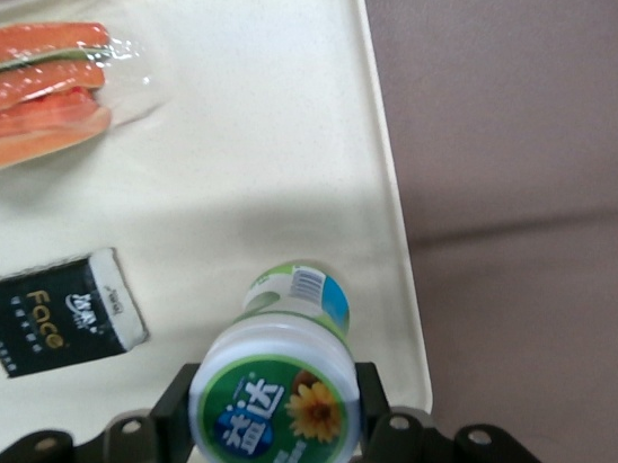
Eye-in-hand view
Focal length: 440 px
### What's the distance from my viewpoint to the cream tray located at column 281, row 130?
around 21.3 centimeters

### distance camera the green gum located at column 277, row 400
around 13.1 centimeters

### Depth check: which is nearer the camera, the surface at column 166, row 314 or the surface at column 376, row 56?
the surface at column 376, row 56

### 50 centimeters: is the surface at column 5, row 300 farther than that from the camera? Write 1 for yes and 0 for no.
0

